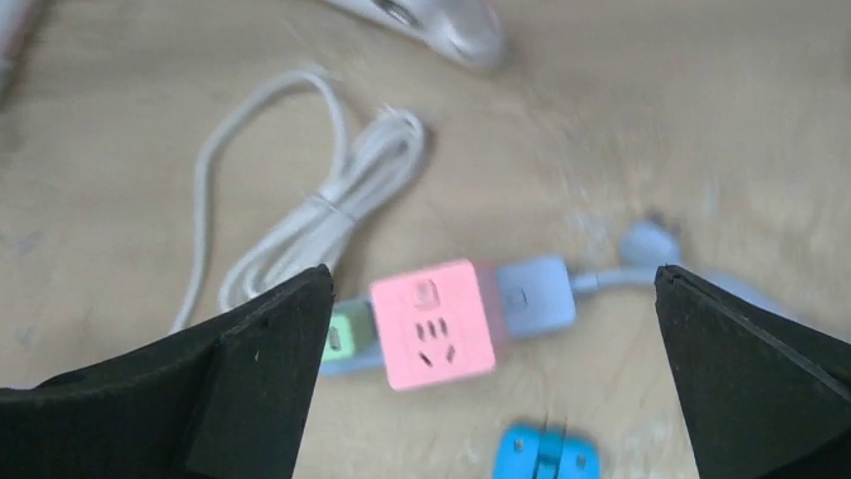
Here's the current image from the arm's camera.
Measured at the fingertips, my distance to the green plug is 183mm.
Counting only the direction the gripper points, the pink cube is ahead of the jaw tips by 69mm.
The sideways correction needed to align the end effector with the pink cube is 31mm to the left.
